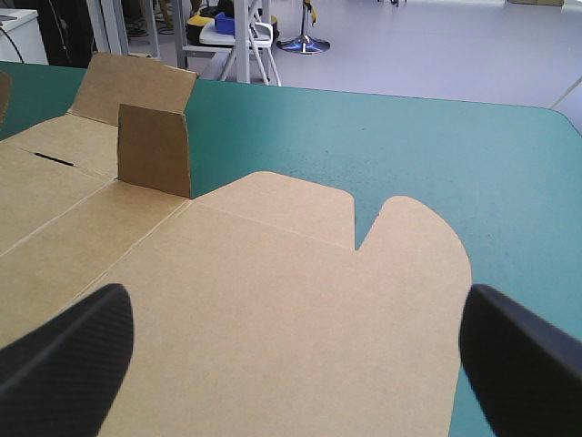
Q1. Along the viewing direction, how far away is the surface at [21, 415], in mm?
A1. The surface at [21, 415] sits about 75 mm away.

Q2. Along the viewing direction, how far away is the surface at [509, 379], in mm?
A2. The surface at [509, 379] sits about 99 mm away.

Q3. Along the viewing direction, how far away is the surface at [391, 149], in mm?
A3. The surface at [391, 149] sits about 586 mm away.

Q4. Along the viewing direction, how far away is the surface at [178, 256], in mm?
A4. The surface at [178, 256] sits about 398 mm away.

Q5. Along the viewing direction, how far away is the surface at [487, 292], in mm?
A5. The surface at [487, 292] sits about 113 mm away.

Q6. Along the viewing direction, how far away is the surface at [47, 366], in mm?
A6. The surface at [47, 366] sits about 84 mm away.

